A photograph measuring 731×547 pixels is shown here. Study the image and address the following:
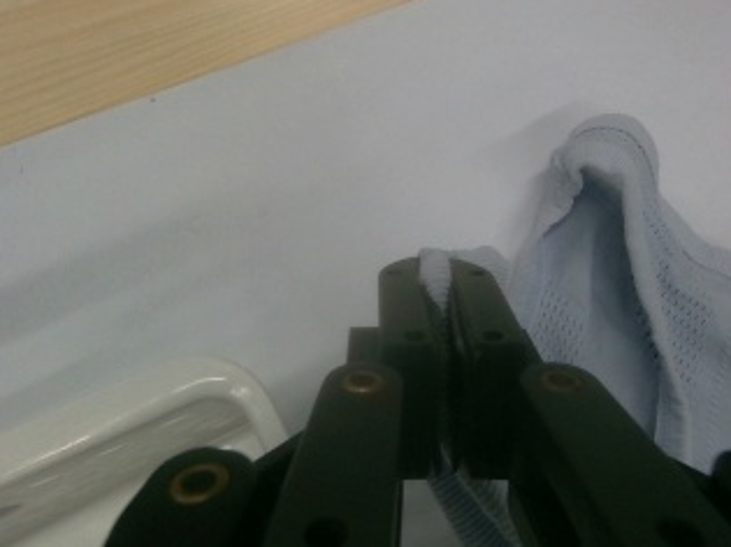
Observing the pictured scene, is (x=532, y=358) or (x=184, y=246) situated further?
(x=184, y=246)

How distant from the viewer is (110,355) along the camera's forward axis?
188 mm

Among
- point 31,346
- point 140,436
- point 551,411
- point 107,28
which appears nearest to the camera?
point 551,411

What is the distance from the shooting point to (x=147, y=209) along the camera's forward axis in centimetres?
20.2

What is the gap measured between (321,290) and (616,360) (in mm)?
118

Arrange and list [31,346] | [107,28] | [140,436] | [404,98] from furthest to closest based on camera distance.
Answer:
[107,28] > [404,98] > [31,346] > [140,436]

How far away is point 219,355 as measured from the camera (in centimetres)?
19.1

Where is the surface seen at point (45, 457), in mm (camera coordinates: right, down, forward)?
(-65, 37, 103)

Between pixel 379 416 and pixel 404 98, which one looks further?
pixel 404 98

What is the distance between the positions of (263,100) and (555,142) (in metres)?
0.130

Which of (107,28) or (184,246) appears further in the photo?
(107,28)

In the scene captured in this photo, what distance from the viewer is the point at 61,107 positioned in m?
0.229

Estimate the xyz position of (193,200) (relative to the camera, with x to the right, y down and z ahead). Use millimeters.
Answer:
(-69, -29, 204)

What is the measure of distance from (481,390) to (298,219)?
140 millimetres

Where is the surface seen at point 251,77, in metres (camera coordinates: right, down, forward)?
(-0.049, -0.085, 0.218)

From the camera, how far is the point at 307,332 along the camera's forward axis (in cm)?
19.5

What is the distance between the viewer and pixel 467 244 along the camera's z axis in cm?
20.7

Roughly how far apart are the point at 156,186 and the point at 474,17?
0.163m

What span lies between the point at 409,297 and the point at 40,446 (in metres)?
0.080

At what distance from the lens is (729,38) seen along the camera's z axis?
0.242 m

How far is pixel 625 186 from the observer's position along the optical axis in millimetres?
186

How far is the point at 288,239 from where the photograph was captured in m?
0.203

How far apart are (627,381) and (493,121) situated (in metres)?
0.122
